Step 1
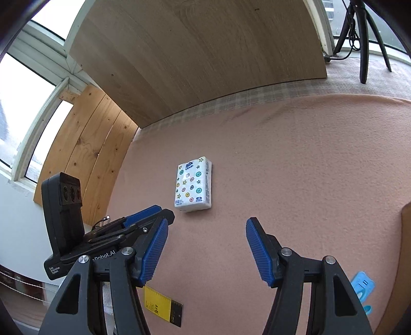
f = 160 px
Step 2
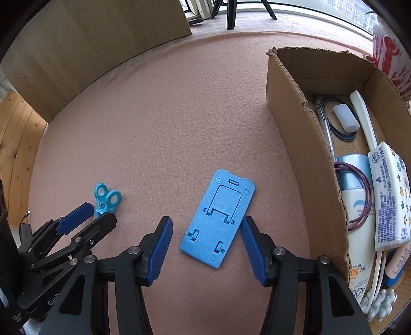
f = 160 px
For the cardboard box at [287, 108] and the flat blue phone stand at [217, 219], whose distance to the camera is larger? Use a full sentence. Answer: When the cardboard box at [287, 108] and the flat blue phone stand at [217, 219] are compared by camera distance, the farther is the flat blue phone stand.
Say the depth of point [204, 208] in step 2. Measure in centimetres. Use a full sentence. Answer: Point [204, 208] in step 2 sits 12.6 cm from the camera.
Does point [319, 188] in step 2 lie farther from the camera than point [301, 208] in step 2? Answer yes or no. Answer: no
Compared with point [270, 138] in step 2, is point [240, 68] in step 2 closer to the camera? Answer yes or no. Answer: no
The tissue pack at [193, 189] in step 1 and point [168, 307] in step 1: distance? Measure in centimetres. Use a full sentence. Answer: Between the tissue pack at [193, 189] in step 1 and point [168, 307] in step 1, the distance is 19.7 cm.
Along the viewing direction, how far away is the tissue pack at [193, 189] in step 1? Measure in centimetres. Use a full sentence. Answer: In camera coordinates, the tissue pack at [193, 189] in step 1 has a depth of 21.7 cm.
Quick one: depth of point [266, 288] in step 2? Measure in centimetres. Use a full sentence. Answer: Point [266, 288] in step 2 appears at a camera distance of 10.3 cm.
